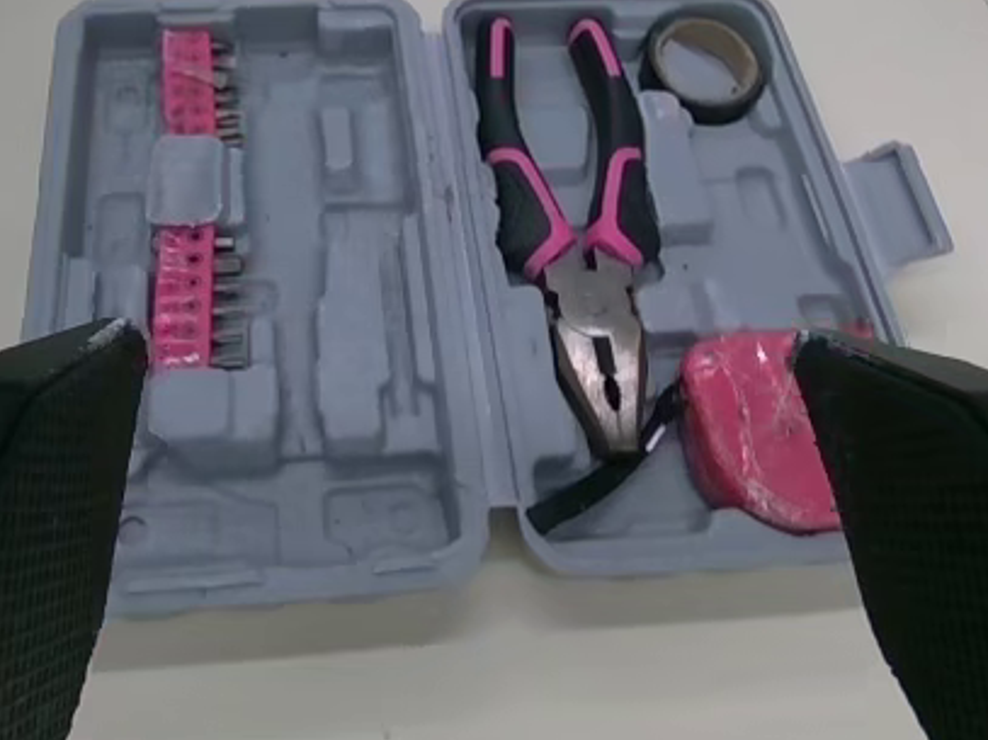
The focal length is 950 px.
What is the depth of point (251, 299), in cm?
27.2
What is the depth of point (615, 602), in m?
0.249
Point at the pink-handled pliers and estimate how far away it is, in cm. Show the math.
Location: (583, 272)
Endpoints: (498, 246), (654, 220)
Apparent size = √((654 − 498)² + (246 − 220)²) = 158 px
Actual size ≈ 4.9 cm
Depth = focal length × actual size / apparent size = 950 × 4.9 / 158 = 29.5 cm
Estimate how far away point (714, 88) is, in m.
0.328
